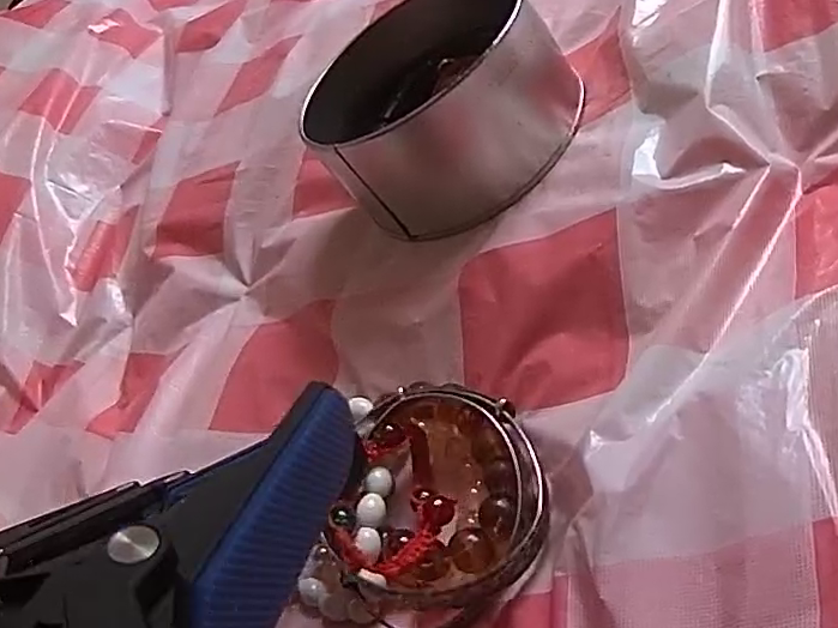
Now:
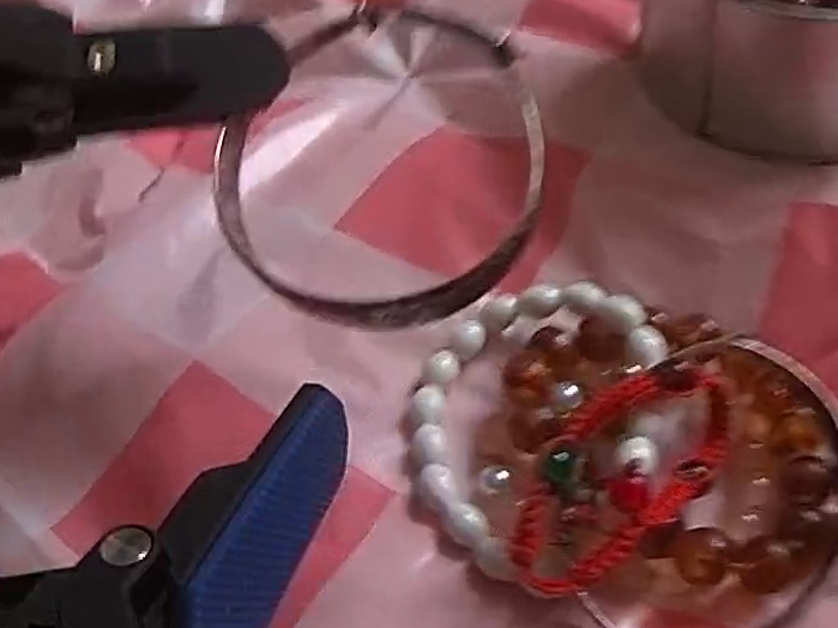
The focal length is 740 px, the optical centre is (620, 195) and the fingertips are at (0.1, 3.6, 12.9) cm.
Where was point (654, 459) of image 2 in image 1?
[381, 503]
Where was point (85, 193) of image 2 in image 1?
[76, 480]
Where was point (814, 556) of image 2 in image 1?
[509, 534]
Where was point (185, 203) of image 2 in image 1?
[127, 457]
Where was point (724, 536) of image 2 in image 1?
[445, 539]
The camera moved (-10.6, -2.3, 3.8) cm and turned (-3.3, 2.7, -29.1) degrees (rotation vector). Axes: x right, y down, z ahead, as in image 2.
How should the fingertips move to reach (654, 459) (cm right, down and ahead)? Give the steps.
In image 1: (381, 503)
Lens distortion: too large to triangulate
Depth ~ 13.7 cm
Right of the camera ~ 0.7 cm
Down from the camera ~ 5.1 cm
From the fingertips = (right, down, depth) - fingertips = (0.7, 5.1, 13.7) - (0.1, 3.6, 12.9) = (0.6, 1.5, 0.8) cm
Between the fingers? maybe
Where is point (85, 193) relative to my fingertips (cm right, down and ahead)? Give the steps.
In image 1: (76, 480)
Lens distortion: too large to triangulate
Depth ~ 19.9 cm
Right of the camera ~ -17.8 cm
Down from the camera ~ -0.1 cm
From the fingertips = (right, down, depth) - fingertips = (-17.8, -0.1, 19.9) - (0.1, 3.6, 12.9) = (-17.9, -3.7, 7.0) cm
Between the fingers? no
